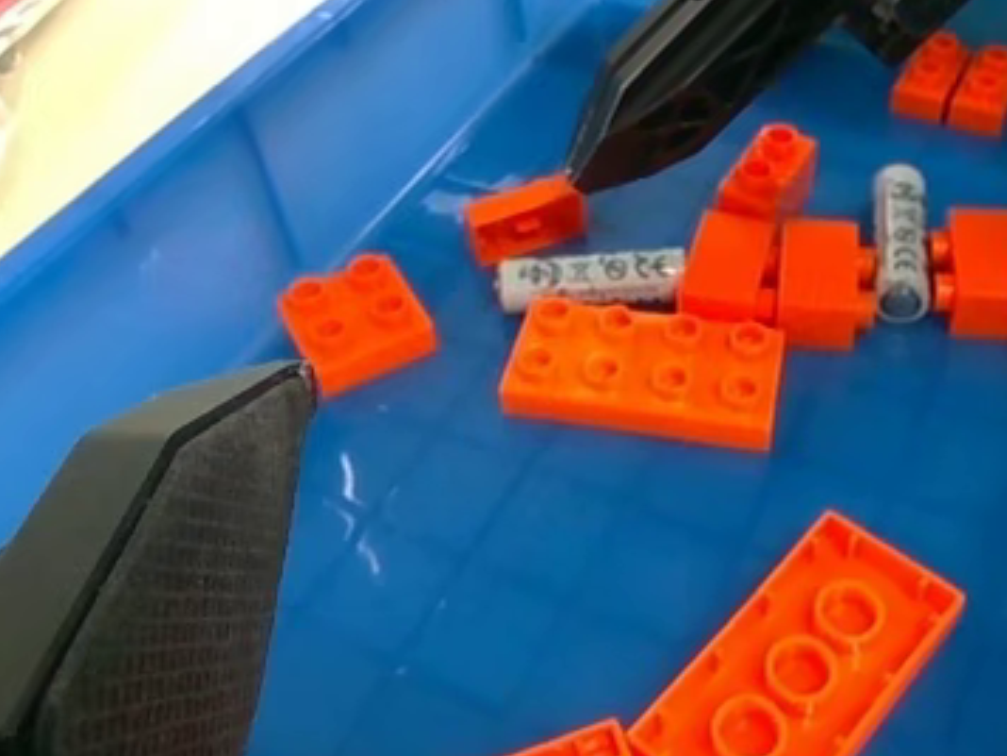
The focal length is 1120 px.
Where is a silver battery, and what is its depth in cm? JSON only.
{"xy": [615, 276], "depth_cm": 26.2}
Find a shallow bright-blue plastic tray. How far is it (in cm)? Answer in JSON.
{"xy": [502, 581], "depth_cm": 22.0}
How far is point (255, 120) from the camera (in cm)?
24.9
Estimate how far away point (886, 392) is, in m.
0.25
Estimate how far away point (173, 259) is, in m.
0.24
